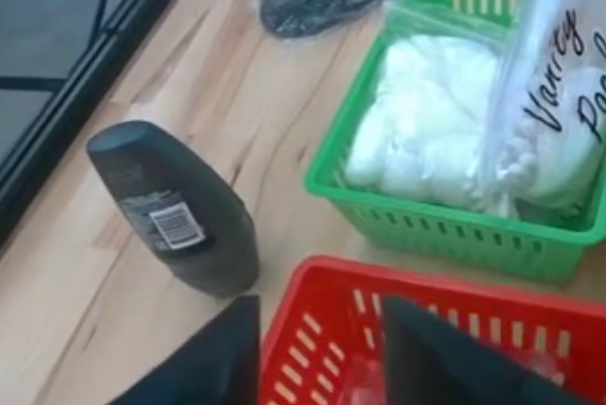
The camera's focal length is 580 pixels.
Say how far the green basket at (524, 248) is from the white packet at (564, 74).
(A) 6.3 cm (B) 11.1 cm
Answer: (A) 6.3 cm
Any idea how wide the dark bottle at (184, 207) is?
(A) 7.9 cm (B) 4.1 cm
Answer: (B) 4.1 cm
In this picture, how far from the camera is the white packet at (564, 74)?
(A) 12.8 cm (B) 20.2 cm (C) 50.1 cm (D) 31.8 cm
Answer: (B) 20.2 cm
